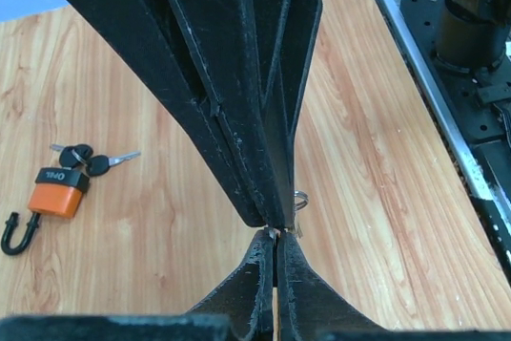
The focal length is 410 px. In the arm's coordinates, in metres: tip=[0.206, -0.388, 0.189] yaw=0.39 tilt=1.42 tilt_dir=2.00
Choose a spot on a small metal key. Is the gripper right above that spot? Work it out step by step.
Small metal key: at (279, 231)
Going straight down, the gripper lands at: (277, 240)
Gap right in the picture: about 0.004 m
Gap up in the picture: about -0.004 m
Picture right, in the arm's axes = (cos(yaw), sin(yaw)) = (cos(0.39), sin(0.39)) = (0.925, 0.380)
Picture up, in the arm's axes = (-sin(yaw), cos(yaw)) = (-0.380, 0.925)
Move = gap right * picture right + gap up * picture up = 0.004 * (0.925, 0.380) + (-0.004) * (-0.380, 0.925) = (0.005, -0.002) m
New position = tip + move = (0.206, -0.388) + (0.005, -0.002) = (0.211, -0.390) m
Length of the move = sqrt(0.005^2 + (-0.002)^2) = 0.005 m
Lined up (within 0.02 m)? 0.005 < 0.02, so yes
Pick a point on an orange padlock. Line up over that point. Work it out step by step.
Orange padlock: at (55, 193)
Going straight down, the gripper lands at: (277, 240)
Gap right in the picture: about -0.236 m
Gap up in the picture: about 0.124 m
Picture right, in the arm's axes = (cos(yaw), sin(yaw)) = (cos(0.39), sin(0.39)) = (0.925, 0.380)
Picture up, in the arm's axes = (-sin(yaw), cos(yaw)) = (-0.380, 0.925)
Move = gap right * picture right + gap up * picture up = -0.236 * (0.925, 0.380) + 0.124 * (-0.380, 0.925) = (-0.265, 0.025) m
New position = tip + move = (0.206, -0.388) + (-0.265, 0.025) = (-0.059, -0.363) m
Length of the move = sqrt((-0.265)^2 + 0.025^2) = 0.266 m
Lined up before moving (within 0.02 m)? 0.266 >= 0.02, so no
